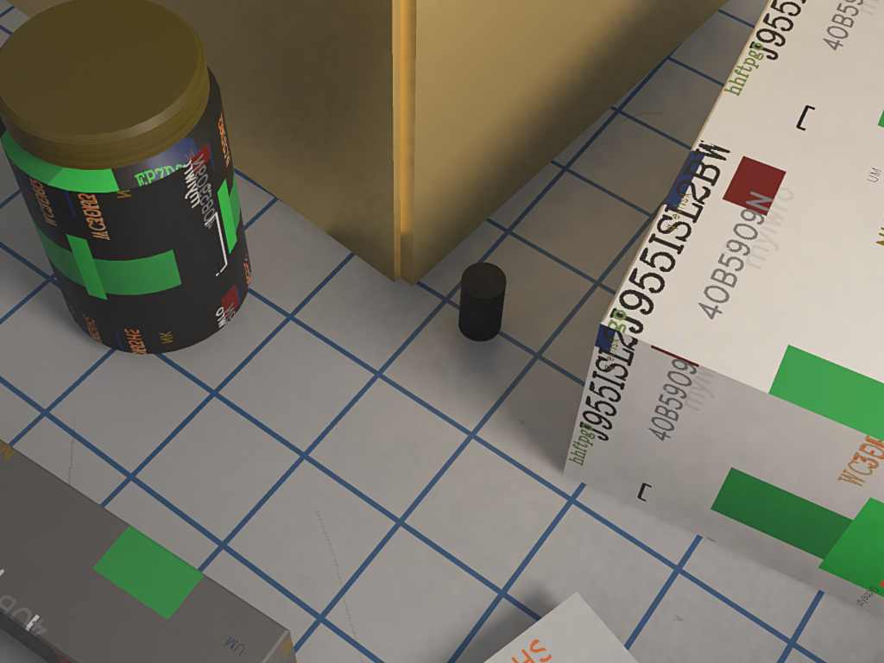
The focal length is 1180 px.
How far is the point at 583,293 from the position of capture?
18.11 inches

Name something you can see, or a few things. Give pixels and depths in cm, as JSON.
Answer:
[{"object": "jar", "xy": [126, 171], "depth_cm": 35.7}]

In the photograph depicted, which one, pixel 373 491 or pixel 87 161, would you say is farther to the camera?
pixel 373 491

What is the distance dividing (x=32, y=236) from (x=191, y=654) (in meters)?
0.203

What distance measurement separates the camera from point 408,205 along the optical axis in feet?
1.384

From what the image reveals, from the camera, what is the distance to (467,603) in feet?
1.274

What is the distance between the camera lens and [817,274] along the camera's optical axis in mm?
348

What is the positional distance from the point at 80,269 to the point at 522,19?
17.1cm

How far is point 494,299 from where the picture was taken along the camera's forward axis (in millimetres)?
424

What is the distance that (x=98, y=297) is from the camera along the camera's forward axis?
1.328ft

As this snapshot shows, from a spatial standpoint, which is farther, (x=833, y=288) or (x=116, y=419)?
(x=116, y=419)

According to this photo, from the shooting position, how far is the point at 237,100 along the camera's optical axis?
45.1cm

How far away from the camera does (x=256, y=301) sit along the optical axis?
45.3 centimetres

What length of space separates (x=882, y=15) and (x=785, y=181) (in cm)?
9.1

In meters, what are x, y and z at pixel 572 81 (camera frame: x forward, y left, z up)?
(0.467, -0.052, 0.099)

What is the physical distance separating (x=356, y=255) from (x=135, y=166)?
0.126 meters

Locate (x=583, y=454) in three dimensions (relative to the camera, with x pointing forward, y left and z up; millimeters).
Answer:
(398, -48, -41)

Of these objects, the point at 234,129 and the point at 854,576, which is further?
the point at 234,129
